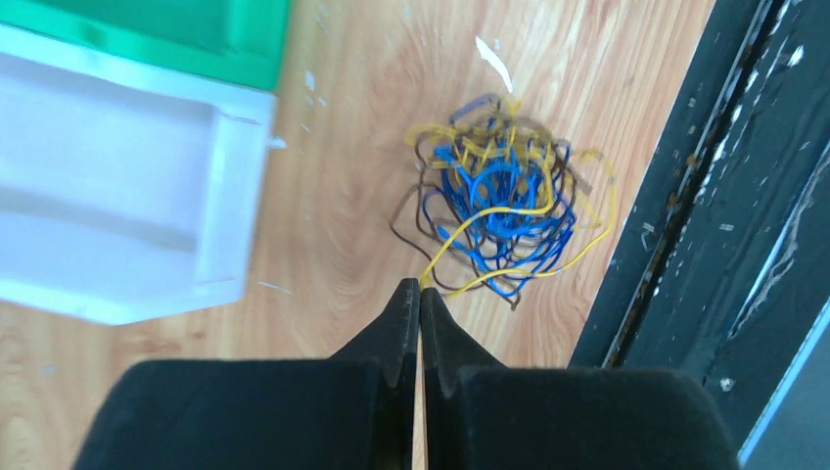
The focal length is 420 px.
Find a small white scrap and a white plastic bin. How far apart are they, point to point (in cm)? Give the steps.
Small white scrap: at (485, 51), depth ≈ 24.0 cm
White plastic bin: at (133, 139), depth ≈ 24.8 cm
Offset across the image ≈ 21.3 cm
Depth offset = 24.8 - 24.0 = 0.8 cm
Distance = √(offset across the image² + depth offset²) = √(21.3² + 0.8²) = 21.3 cm
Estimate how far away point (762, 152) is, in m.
0.261
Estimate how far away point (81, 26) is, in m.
0.160
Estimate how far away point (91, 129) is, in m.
0.246
